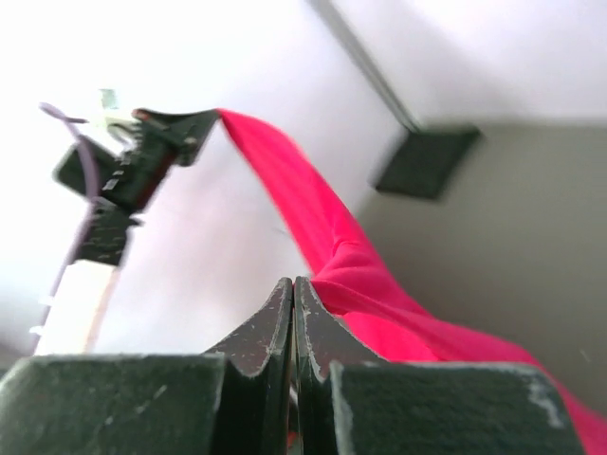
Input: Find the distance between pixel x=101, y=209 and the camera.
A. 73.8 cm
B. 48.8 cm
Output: B. 48.8 cm
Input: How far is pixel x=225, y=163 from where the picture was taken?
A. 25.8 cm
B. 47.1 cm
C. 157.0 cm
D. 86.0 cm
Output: D. 86.0 cm
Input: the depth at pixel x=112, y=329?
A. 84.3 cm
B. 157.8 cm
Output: A. 84.3 cm
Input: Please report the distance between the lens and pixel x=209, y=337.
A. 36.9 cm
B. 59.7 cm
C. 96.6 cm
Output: C. 96.6 cm
